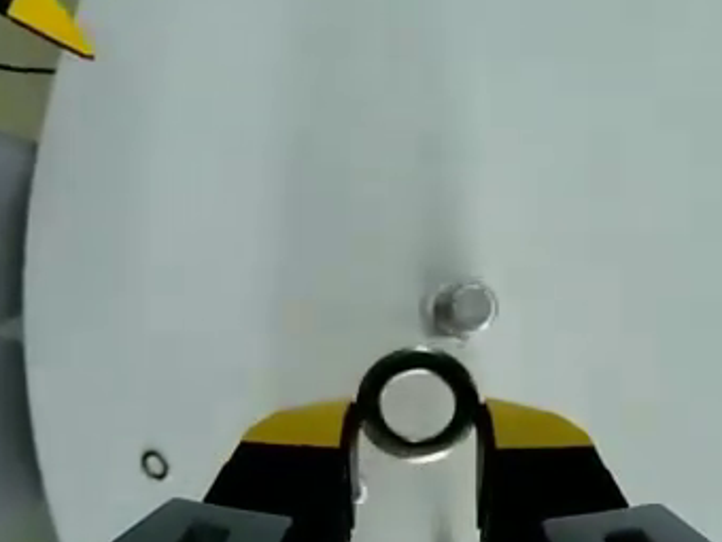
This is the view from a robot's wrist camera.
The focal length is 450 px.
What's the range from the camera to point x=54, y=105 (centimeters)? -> 25.1
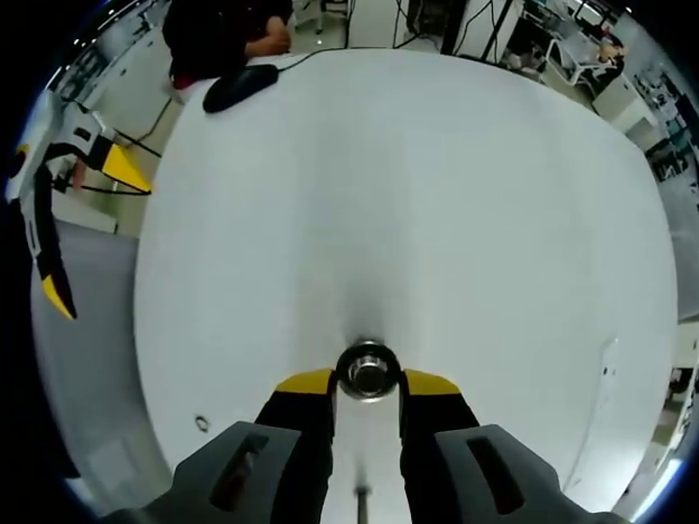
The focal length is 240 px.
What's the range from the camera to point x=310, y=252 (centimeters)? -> 18.4
